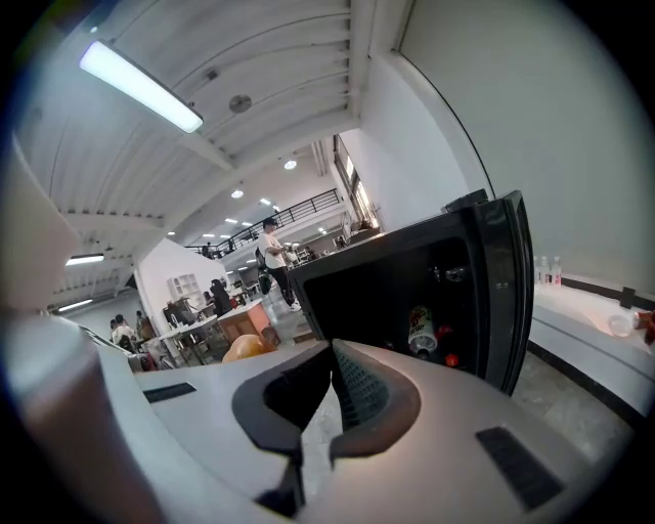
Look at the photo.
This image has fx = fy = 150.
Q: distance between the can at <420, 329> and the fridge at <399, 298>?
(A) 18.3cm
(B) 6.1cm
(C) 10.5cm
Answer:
(A) 18.3cm
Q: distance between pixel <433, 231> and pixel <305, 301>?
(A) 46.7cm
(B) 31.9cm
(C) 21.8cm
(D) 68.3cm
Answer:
(B) 31.9cm
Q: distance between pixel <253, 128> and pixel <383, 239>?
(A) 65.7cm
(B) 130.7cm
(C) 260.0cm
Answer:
(C) 260.0cm
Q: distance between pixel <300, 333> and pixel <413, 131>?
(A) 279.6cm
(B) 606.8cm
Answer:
(A) 279.6cm
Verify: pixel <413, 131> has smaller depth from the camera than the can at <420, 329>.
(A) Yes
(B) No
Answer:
(B) No
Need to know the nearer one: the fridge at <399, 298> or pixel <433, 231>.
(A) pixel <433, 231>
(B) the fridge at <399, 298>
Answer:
(A) pixel <433, 231>
